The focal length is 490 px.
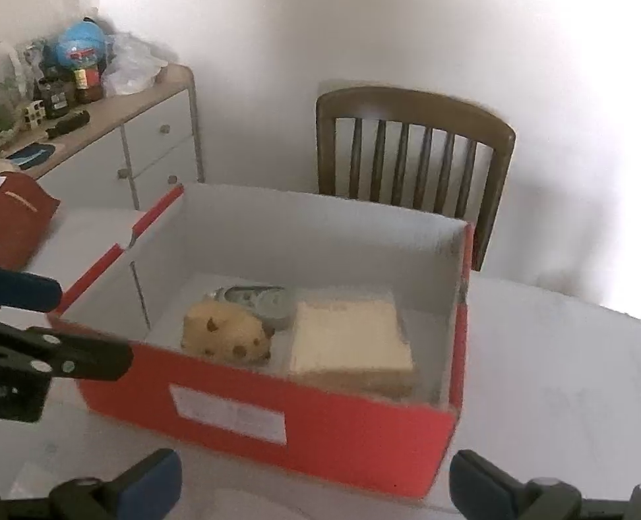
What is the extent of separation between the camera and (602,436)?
13.66 inches

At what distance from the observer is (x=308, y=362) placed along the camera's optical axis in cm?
30.2

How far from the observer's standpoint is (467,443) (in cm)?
34.8

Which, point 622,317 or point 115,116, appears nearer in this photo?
point 622,317

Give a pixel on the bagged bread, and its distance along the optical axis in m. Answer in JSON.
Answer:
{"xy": [349, 346], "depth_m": 0.320}

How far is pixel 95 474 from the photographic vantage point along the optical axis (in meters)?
0.317

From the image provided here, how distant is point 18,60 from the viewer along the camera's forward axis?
897mm

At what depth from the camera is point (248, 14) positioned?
1.070 m

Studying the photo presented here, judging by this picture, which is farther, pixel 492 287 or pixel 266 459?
pixel 492 287

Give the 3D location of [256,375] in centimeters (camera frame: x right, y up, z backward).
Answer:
(-3.5, -6.4, -26.5)

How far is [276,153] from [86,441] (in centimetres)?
101.3

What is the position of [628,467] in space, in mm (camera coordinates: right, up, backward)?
(256, -160, -319)

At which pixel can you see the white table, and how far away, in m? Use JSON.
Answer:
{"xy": [593, 366], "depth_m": 0.414}

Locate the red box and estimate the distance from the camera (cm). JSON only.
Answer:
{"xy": [303, 419], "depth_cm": 27.9}

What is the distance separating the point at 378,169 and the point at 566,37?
55.4cm

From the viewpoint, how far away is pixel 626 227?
1071 millimetres

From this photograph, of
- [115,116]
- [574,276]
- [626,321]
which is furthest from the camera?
[574,276]

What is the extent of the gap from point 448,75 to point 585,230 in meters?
0.510

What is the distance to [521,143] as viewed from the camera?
1058 millimetres

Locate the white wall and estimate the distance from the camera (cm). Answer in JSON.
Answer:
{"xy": [560, 24], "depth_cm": 87.9}

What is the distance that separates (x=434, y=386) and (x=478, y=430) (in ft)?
0.181
